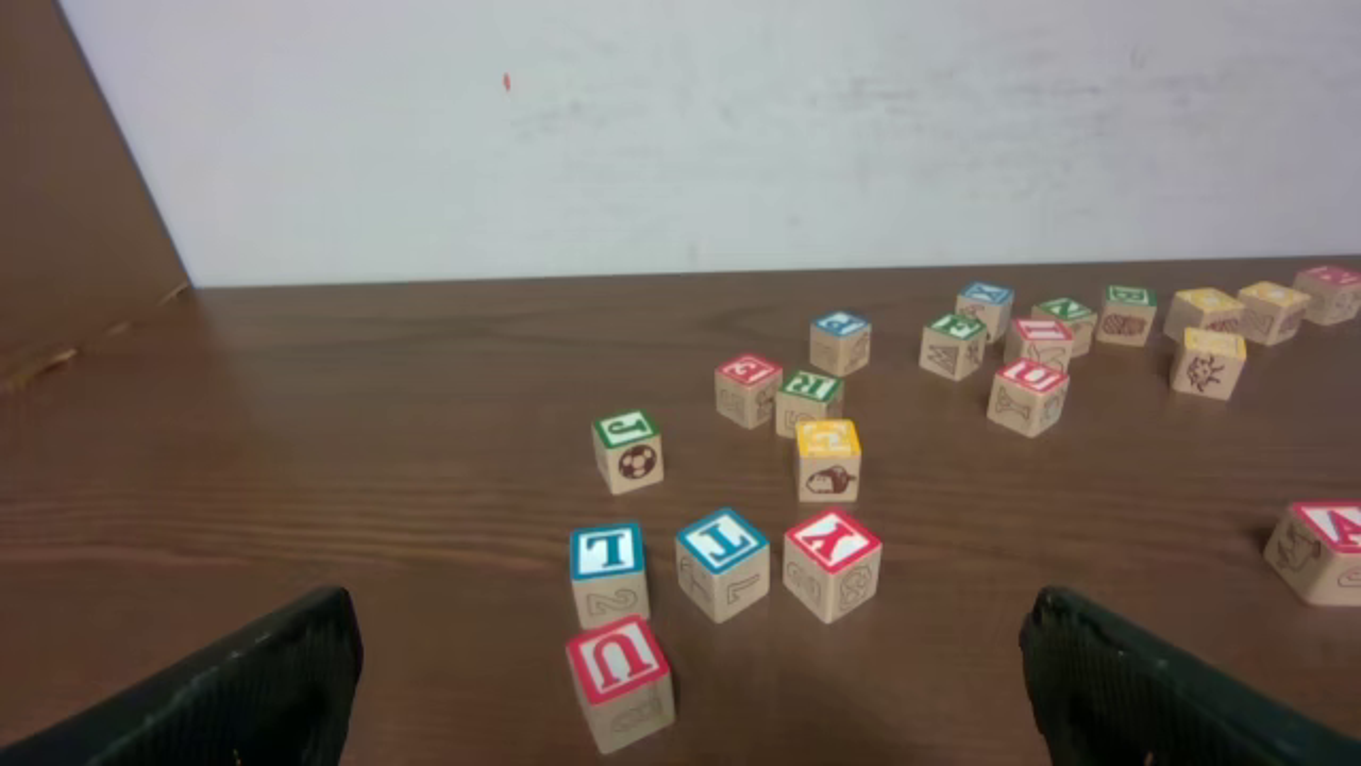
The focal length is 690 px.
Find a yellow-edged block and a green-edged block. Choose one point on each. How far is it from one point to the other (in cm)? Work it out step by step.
Yellow-edged block: at (828, 456), depth ≈ 33.9 cm
Green-edged block: at (628, 450), depth ≈ 35.7 cm
Gap in the image plane ≈ 9.9 cm
Depth gap = 35.7 - 33.9 = 1.8 cm
Total distance = sqrt(gap in the image plane^2 + depth gap^2) = sqrt(9.9^2 + 1.8^2) = 10.1 cm
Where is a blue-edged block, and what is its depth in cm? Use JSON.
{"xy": [611, 564], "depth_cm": 28.5}
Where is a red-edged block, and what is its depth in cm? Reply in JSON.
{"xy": [830, 562], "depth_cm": 28.0}
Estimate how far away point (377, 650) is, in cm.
29.2
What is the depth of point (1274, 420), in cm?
38.7
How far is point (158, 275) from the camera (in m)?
0.635
